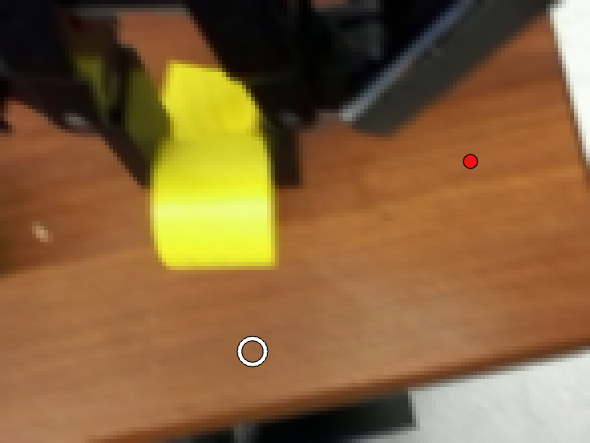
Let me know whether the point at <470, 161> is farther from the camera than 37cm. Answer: no
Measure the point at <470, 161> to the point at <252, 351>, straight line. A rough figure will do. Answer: approx 10cm
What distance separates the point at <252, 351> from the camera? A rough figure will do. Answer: Roughly 21cm from the viewpoint.
